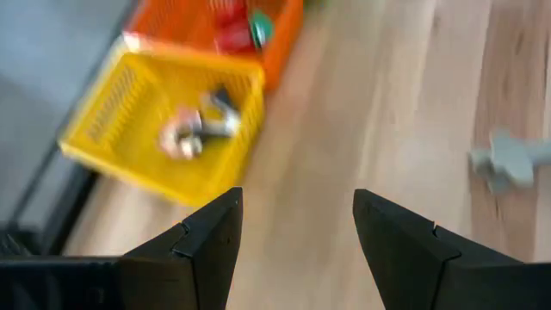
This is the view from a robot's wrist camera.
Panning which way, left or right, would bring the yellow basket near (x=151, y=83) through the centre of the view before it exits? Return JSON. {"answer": "left"}
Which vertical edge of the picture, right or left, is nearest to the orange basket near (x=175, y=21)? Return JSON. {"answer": "left"}
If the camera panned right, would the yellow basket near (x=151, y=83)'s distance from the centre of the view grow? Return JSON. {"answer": "yes"}
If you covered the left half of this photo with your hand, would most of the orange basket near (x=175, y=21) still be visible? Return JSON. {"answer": "no"}
